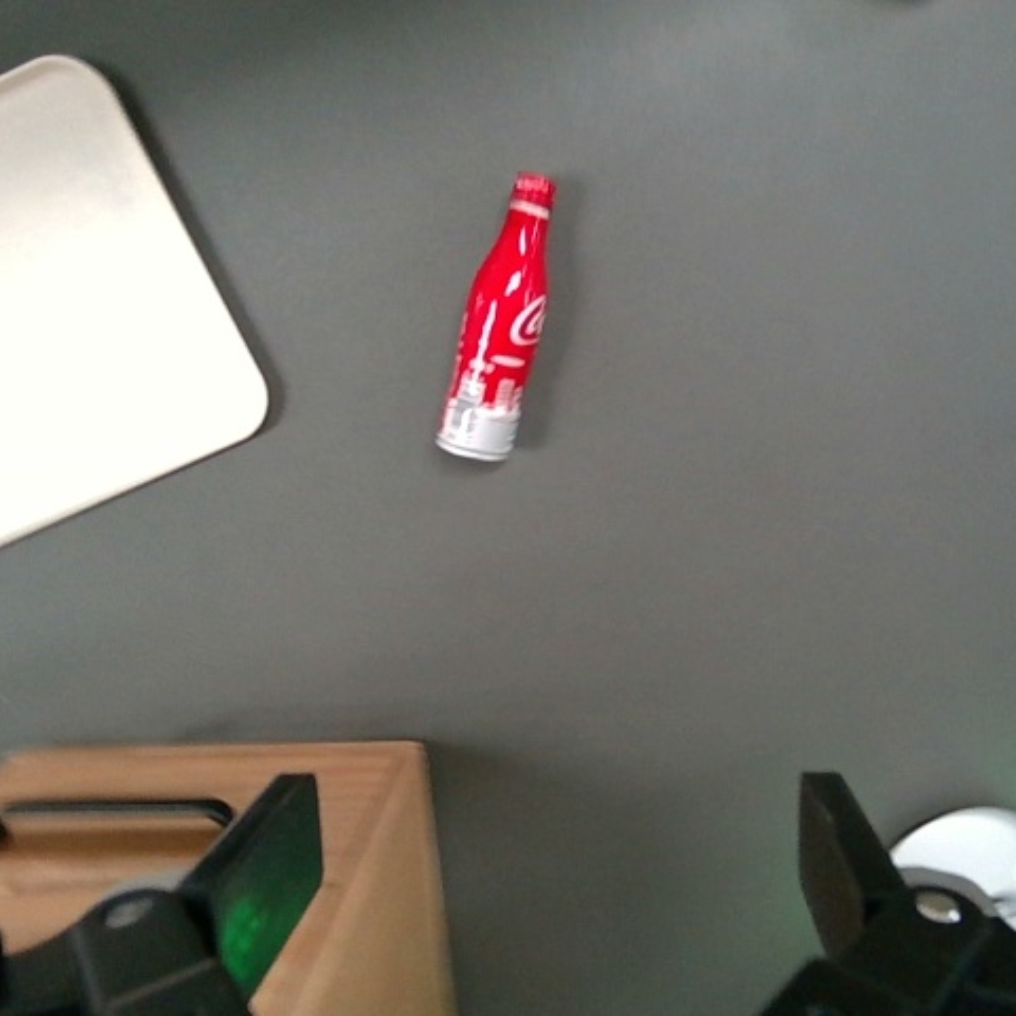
To grasp the coke bottle at (x=498, y=324), what opening width is needed? Use a full sentence.

From the image, the width of the coke bottle at (x=498, y=324) is estimated at 5.0 cm.

Measure the straight-line distance from the tray at (x=43, y=297) to the coke bottle at (x=498, y=324). Use a full sentence.

The segment joining the tray at (x=43, y=297) and the coke bottle at (x=498, y=324) has a length of 32.5 cm.

Please tell me how long the coke bottle at (x=498, y=324) is. Use a full sentence.

In real life, the coke bottle at (x=498, y=324) is about 18.8 cm long.

